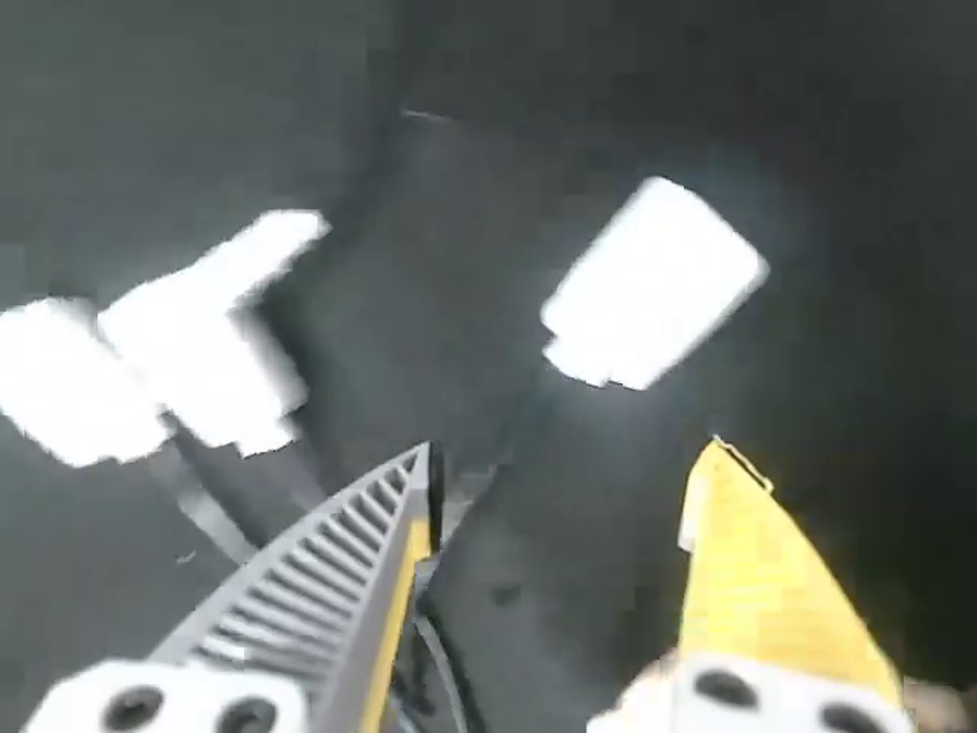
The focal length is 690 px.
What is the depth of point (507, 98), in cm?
20.1
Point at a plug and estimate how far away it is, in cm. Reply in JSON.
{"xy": [200, 344], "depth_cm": 19.9}
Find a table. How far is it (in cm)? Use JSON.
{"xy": [855, 184], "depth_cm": 19.0}
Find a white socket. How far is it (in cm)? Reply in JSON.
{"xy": [655, 281], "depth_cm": 19.4}
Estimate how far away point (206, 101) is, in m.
0.216
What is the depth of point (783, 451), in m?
0.203
